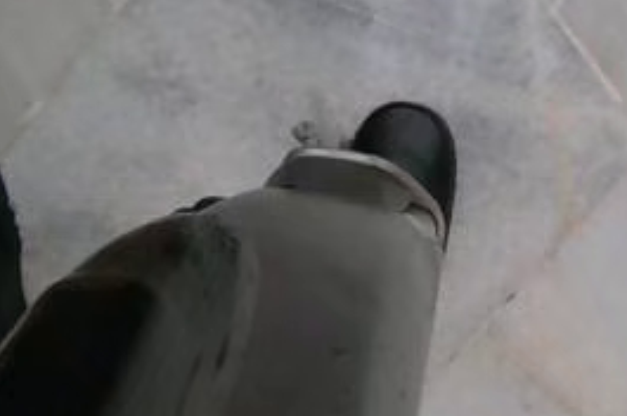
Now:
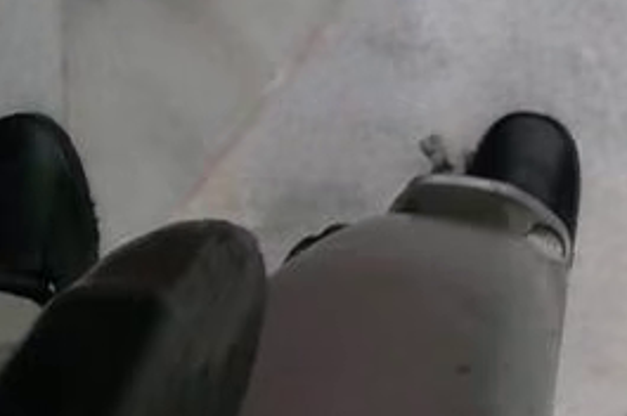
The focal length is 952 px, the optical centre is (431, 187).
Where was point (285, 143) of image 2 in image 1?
[40, 169]
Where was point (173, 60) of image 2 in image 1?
out of view
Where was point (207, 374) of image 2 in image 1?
on the gripper
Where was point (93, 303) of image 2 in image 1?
on the gripper
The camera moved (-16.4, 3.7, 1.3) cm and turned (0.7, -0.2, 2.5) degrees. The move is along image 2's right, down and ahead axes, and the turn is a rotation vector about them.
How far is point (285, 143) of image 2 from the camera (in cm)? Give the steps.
Match in image 1: (40, 169)
Lens distortion: small
Without the rotation = (40, 169) rotated by (-0.7, 0.2, -2.5) degrees = (44, 198)
Disparity in x = 44 - 285 = -241 px
Pixels from centre = 44 - 431 = -387 px
Depth = (focal length * move right - pixels from centre * move ahead) / disparity = (952 * (-16.4) - (-387) * 1.3) / (-241) = (-15612.8 - (-503.1)) / (-241) = -15109.7 / (-241) = 62.7 cm
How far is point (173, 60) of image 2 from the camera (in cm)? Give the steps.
Match in image 1: out of view, so can't triangulate
Depth by eye ~ 62.6 cm
